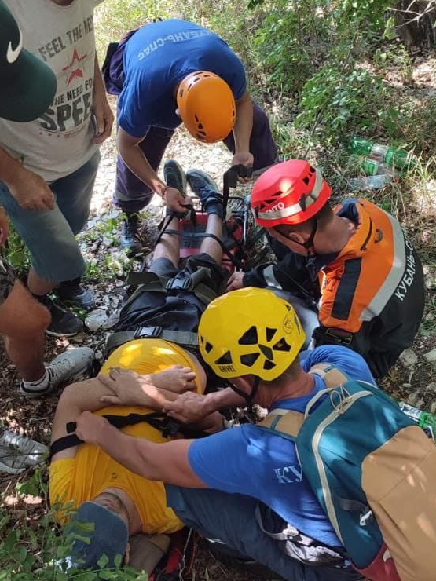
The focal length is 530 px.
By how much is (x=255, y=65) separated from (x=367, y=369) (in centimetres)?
443

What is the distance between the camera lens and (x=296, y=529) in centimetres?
200

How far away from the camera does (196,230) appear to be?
4145mm

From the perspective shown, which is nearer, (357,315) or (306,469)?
(306,469)

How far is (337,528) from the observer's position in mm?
1831

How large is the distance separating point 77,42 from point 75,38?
0.03 m

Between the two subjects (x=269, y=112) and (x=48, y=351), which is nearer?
(x=48, y=351)

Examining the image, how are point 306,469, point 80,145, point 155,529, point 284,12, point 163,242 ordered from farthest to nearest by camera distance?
point 284,12 → point 163,242 → point 80,145 → point 155,529 → point 306,469

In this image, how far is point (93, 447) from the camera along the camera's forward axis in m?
2.41

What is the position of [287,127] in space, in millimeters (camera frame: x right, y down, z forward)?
(689, -1606, 5140)

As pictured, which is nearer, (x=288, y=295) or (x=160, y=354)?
(x=160, y=354)

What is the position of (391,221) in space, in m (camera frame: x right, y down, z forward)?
(0.97, -0.39, 2.95)

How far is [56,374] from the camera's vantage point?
3.20 meters

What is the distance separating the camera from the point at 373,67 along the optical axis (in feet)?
18.0

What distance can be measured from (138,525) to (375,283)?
5.30 ft

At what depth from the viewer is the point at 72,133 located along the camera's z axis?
299 cm

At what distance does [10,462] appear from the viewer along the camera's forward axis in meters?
2.81

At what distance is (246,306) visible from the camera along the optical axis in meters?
2.17

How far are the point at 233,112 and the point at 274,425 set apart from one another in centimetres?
206

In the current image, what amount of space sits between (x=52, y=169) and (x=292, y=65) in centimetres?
340

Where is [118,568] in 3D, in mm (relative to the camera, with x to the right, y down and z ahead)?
(-312, 867, 1740)

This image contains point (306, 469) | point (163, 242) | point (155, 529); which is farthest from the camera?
point (163, 242)

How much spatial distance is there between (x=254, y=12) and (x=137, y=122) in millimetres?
3617
